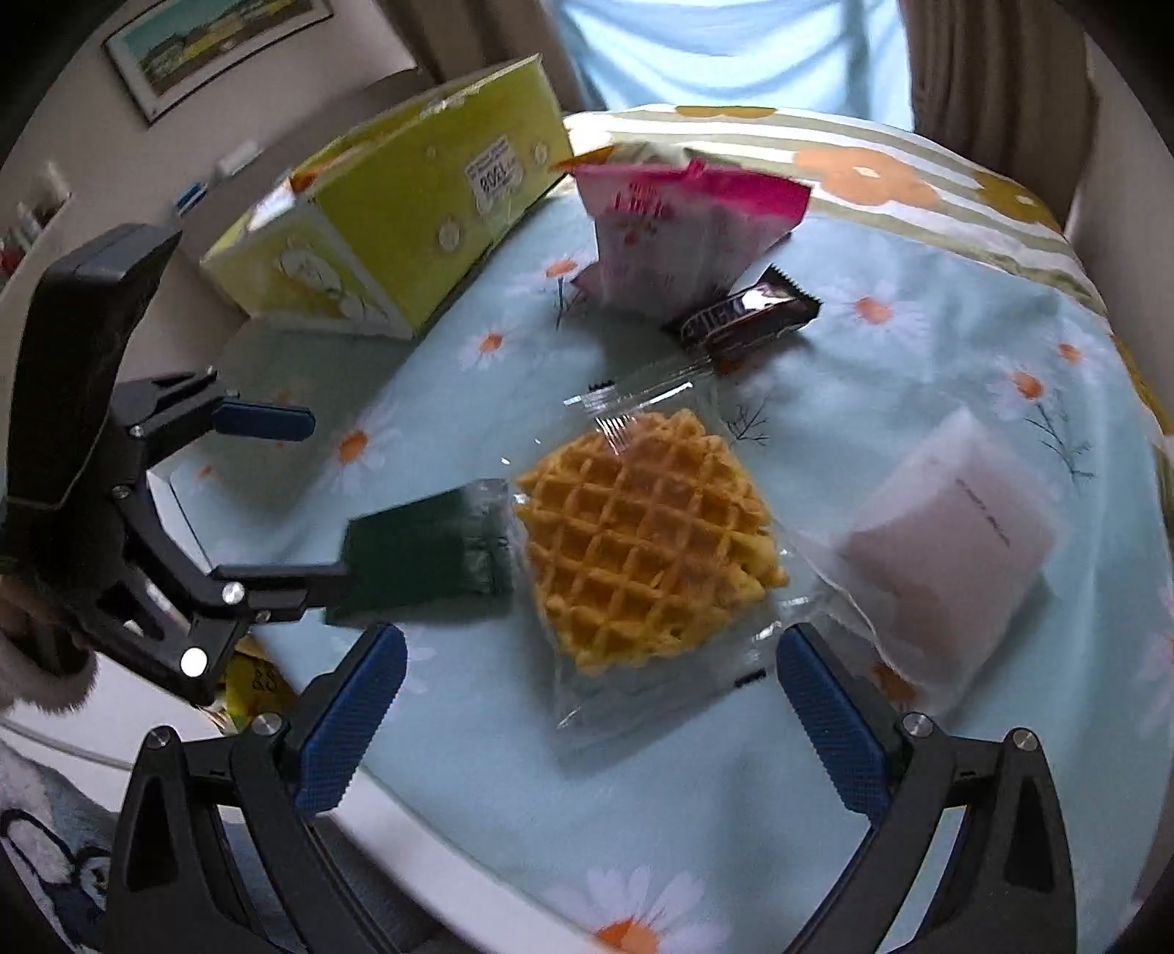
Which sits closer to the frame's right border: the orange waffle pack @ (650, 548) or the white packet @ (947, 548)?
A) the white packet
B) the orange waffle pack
A
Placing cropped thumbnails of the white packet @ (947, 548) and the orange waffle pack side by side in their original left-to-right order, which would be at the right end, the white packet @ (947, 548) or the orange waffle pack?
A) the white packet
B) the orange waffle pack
A
